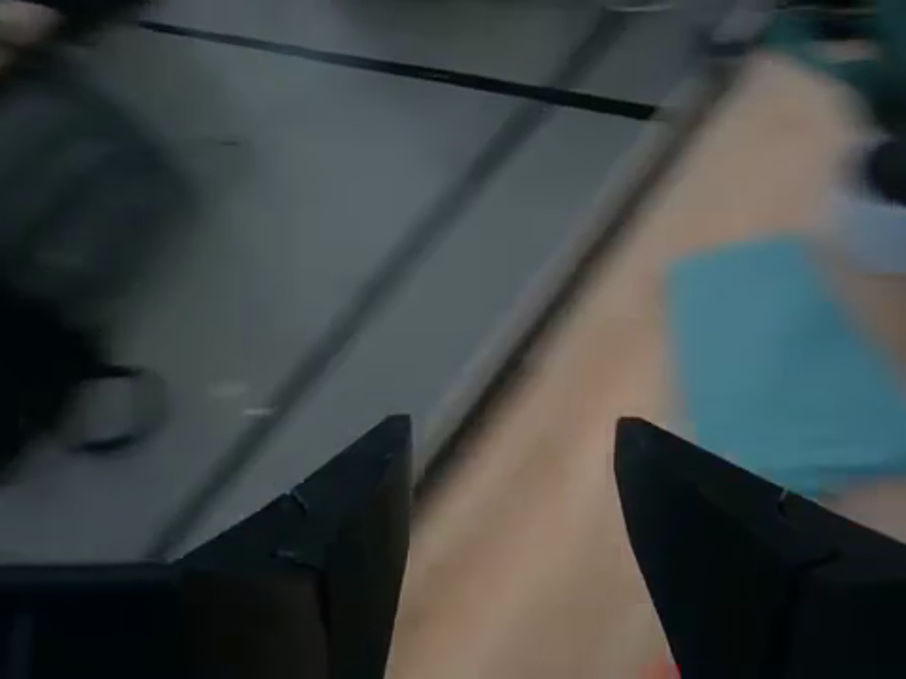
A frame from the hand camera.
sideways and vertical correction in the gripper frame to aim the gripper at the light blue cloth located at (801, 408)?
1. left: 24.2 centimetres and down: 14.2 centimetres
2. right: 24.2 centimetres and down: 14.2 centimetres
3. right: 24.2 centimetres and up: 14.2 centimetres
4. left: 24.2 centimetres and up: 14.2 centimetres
2
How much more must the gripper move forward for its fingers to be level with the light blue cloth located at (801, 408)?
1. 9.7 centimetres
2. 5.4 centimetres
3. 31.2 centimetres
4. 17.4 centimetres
3
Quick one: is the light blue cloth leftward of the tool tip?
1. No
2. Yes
1
